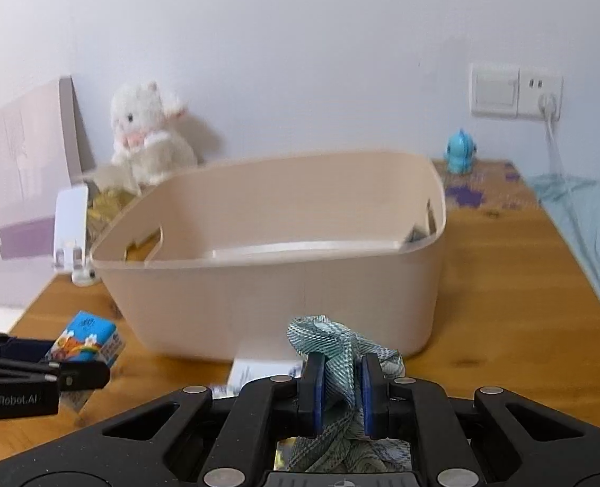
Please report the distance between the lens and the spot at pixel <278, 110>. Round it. 69 cm
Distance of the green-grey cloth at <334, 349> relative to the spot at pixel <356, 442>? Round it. 3 cm
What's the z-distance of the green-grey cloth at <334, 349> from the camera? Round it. 13 cm
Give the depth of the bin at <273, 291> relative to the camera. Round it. 27 cm
